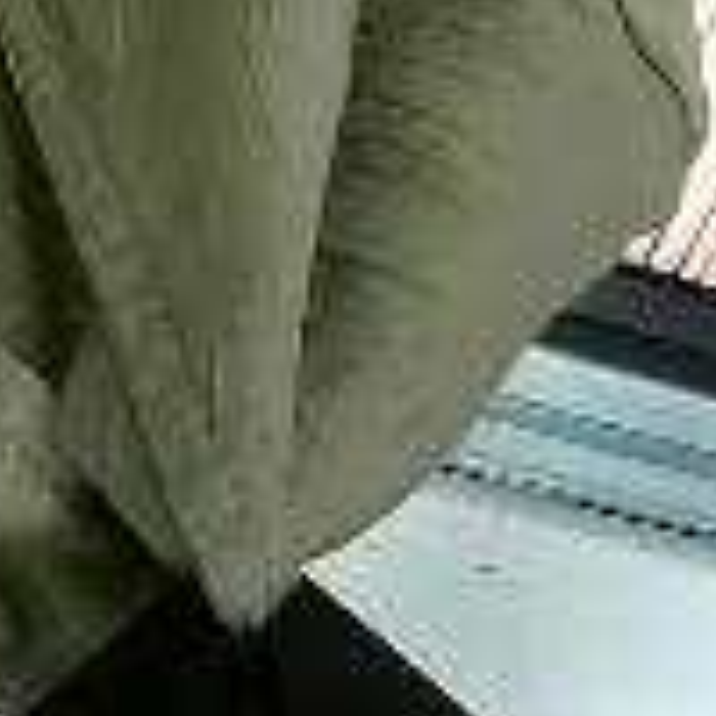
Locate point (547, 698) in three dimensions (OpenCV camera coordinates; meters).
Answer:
(0.052, 0.094, 0.452)

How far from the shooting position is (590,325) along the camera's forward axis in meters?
0.405

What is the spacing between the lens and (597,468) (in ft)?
1.381

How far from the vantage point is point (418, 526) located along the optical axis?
0.424 meters

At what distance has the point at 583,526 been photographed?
0.428 m

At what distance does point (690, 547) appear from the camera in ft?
1.427

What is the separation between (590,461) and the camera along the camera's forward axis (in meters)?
0.420

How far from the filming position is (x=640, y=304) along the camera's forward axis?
0.403m

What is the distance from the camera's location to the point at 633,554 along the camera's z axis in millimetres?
434

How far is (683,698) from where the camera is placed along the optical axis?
457 millimetres
